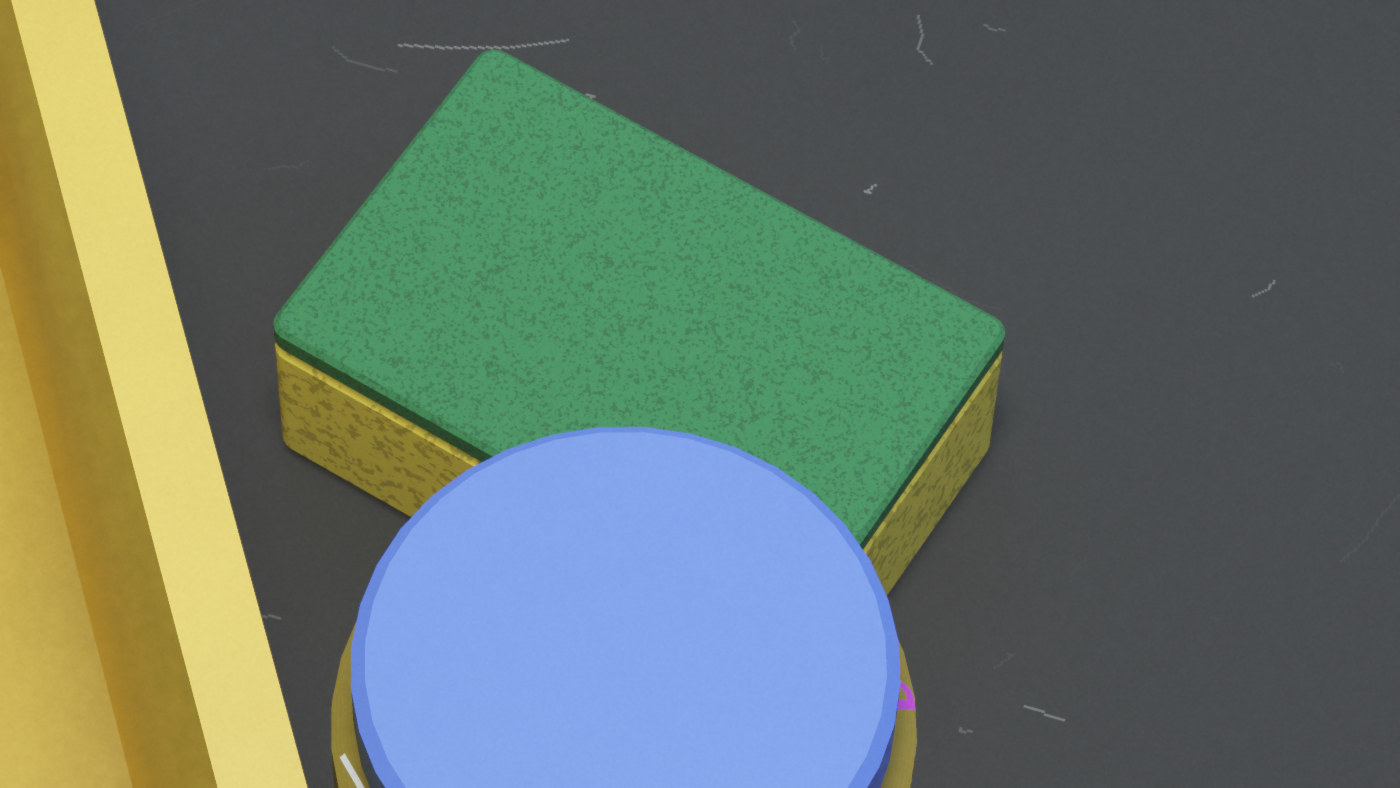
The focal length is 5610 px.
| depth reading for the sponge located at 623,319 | 37.2 inches. |
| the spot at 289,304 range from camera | 37.2 inches. |
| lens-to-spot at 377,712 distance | 31.0 inches. |
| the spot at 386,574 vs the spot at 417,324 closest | The spot at 386,574. |
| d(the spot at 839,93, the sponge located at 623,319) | 3.6 inches. |
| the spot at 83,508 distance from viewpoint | 34.9 inches. |
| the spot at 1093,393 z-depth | 38.9 inches. |
